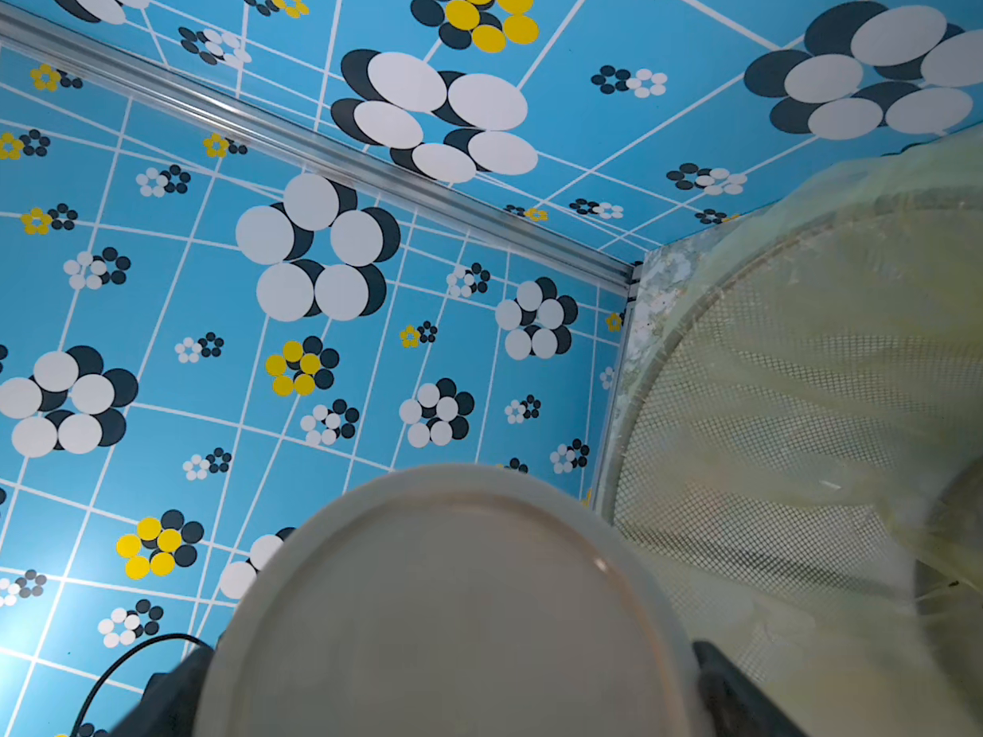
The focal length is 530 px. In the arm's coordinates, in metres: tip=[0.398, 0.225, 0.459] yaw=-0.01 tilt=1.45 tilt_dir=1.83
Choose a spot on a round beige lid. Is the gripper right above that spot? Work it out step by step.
Round beige lid: pixel (497, 666)
Going straight down, the gripper lands at: (437, 676)
Error right in the image ≈ 0.014 m
Error up in the image ≈ -0.002 m
Image right, in the arm's axes = (cos(yaw), sin(yaw)) = (cos(-0.01), sin(-0.01)) = (1.000, -0.010)
Image up, in the arm's axes = (-sin(yaw), cos(yaw)) = (0.010, 1.000)
Move = error right · image right + error up · image up = 0.014 · (1.000, -0.010) + (-0.002) · (0.010, 1.000) = (0.014, -0.002) m
New position = tip + move = (0.398, 0.225) + (0.014, -0.002) = (0.412, 0.223) m
Distance to move = √(0.014² + (-0.002)²) = 0.014 m
Lined up (within 0.02 m)? 0.014 < 0.02, so yes
